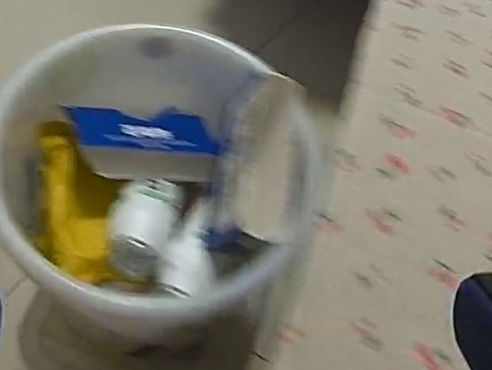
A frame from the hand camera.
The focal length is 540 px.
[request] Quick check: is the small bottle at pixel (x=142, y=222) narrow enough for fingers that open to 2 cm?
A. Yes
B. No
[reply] B. No
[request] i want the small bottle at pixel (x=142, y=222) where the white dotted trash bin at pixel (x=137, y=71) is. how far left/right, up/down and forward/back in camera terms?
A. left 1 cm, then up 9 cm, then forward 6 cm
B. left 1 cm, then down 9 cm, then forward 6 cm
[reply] A. left 1 cm, then up 9 cm, then forward 6 cm
